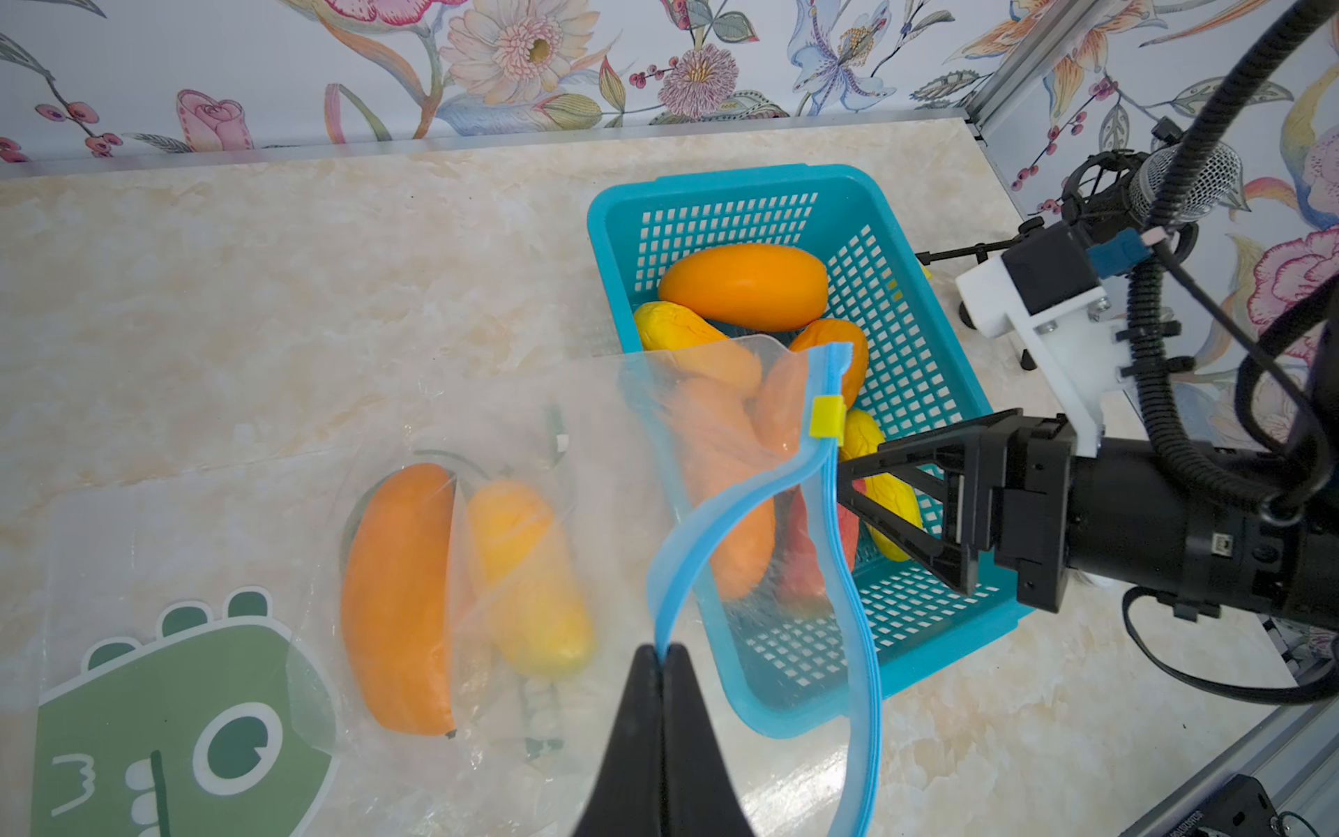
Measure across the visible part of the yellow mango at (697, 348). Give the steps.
True size ~ 4.3 cm
Endpoints: (685, 371), (710, 325)
Size in pixels = sqrt((710 - 685)**2 + (371 - 325)**2) = 52 px
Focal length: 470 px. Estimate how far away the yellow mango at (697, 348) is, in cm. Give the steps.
Distance from the camera = focal length * true size / size in pixels = 470 * 4.3 / 52 = 38.9 cm
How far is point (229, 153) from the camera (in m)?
0.403
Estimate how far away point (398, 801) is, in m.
0.287
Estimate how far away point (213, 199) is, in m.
0.377
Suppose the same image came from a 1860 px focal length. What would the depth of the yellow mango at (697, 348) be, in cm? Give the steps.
Distance from the camera = focal length * true size / size in pixels = 1860 * 4.3 / 52 = 153.8 cm
